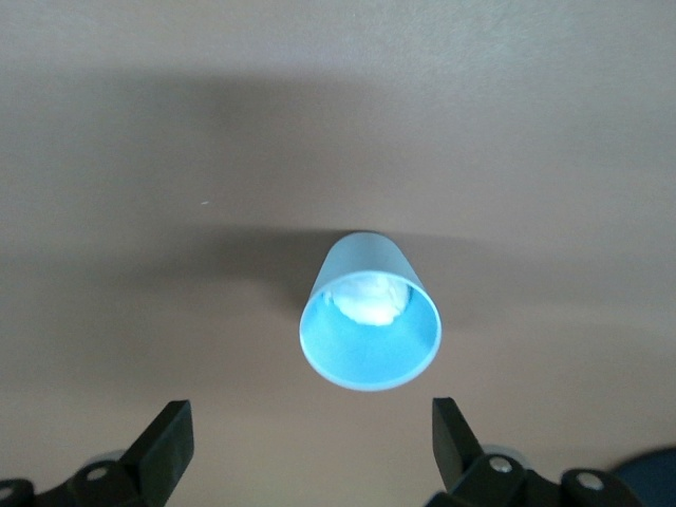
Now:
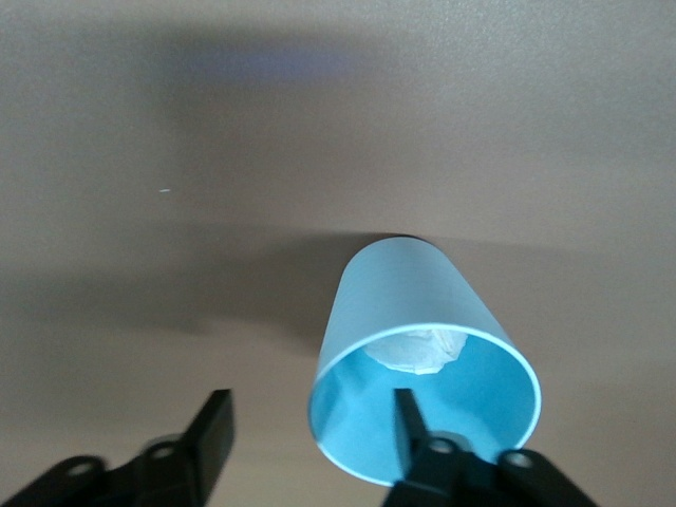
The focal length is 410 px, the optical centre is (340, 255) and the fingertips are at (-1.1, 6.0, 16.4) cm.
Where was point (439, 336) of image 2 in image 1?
[390, 297]
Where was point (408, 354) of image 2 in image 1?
[370, 311]
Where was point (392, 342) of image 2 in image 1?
[358, 302]
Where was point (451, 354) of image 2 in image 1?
[400, 310]
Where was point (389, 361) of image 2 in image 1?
[357, 317]
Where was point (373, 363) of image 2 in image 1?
[346, 320]
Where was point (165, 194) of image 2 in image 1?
[205, 206]
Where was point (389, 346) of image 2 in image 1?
[357, 305]
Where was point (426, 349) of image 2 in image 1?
[382, 306]
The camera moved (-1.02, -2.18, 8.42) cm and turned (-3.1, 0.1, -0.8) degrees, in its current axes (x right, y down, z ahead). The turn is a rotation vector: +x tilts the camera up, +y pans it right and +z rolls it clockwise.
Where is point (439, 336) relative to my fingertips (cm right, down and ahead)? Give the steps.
In image 1: (390, 297)
Lens distortion: small
Without the rotation = (390, 297) rotated by (3.1, -0.1, 0.8) degrees = (389, 275)
Shift in y = 275 - 336 = -61 px
Pixels from centre = 275 - 255 = 20 px
Depth = (focal length * move down - pixels from centre * move ahead) / shift = (410 * (-2.18) - 20 * 8.42) / (-61) = (-893.8 - 168.4) / (-61) = -1062.2 / (-61) = 17.4 cm
Right of the camera = (x - centre x) * depth / focal length = (439 - 340) * 17.4 / 410 = 4.2 cm
Down from the camera = (y - centre y) * depth / focal length = (336 - 255) * 17.4 / 410 = 3.4 cm
Offset = (right, down, depth) - fingertips = (4.2, 3.4, 17.4) - (-1.1, 6.0, 16.4) = (5.3, -2.6, 1.0) cm
Between the fingers? no
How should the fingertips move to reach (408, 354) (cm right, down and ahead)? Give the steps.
In image 1: (370, 311)
Lens distortion: small
Without the rotation = (370, 311) rotated by (3.1, -0.1, 0.8) degrees = (368, 289)
Shift in y = 289 - 354 = -65 px
Pixels from centre = 289 - 255 = 34 px
Depth = (focal length * move down - pixels from centre * move ahead) / shift = (410 * (-2.18) - 34 * 8.42) / (-65) = (-893.8 - 286.28) / (-65) = -1180.08 / (-65) = 18.2 cm
Right of the camera = (x - centre x) * depth / focal length = (408 - 340) * 18.2 / 410 = 3.0 cm
Down from the camera = (y - centre y) * depth / focal length = (354 - 255) * 18.2 / 410 = 4.4 cm
Offset = (right, down, depth) - fingertips = (3.0, 4.4, 18.2) - (-1.1, 6.0, 16.4) = (4.1, -1.6, 1.8) cm
Between the fingers? no
